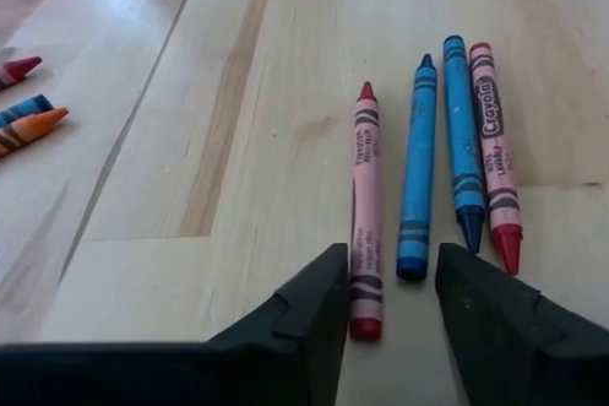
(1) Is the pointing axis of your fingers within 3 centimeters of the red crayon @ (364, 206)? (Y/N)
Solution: Y
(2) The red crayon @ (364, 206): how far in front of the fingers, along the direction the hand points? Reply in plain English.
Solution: Ignoring sideways offset, the red crayon @ (364, 206) is ahead of the fingertips along the approach axis by 13 millimeters.
